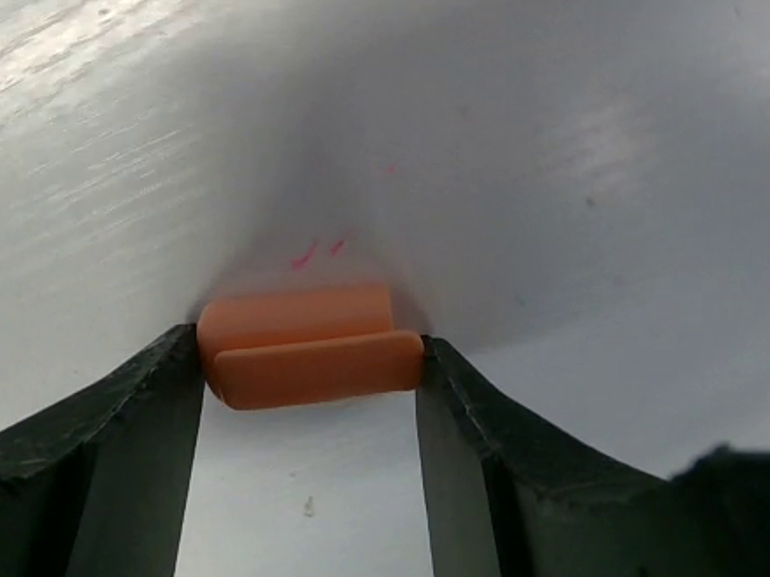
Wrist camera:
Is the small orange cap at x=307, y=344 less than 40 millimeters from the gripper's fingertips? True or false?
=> True
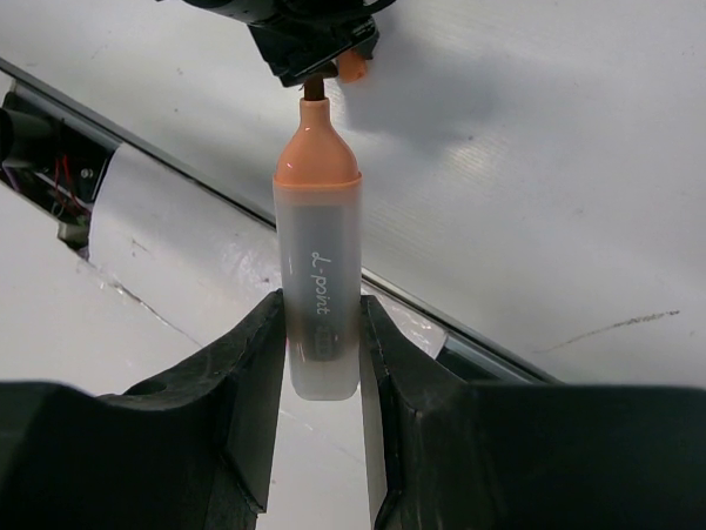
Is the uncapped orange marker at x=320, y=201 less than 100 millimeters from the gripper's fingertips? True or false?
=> True
